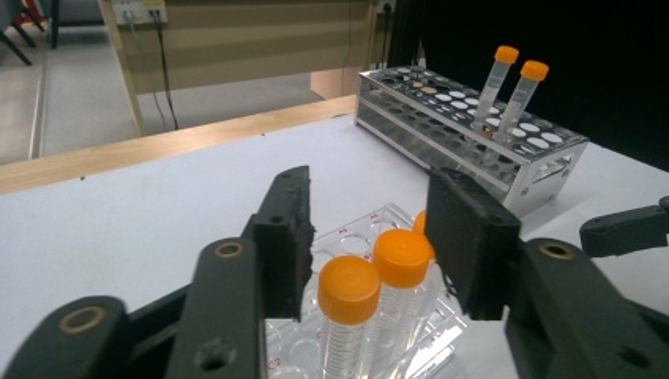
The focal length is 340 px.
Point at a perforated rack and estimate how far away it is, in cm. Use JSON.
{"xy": [417, 106], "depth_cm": 37.2}
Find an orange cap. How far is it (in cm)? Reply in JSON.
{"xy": [349, 281], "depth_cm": 11.1}
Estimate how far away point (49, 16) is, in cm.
298.4
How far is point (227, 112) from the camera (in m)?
2.11
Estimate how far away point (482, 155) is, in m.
0.32
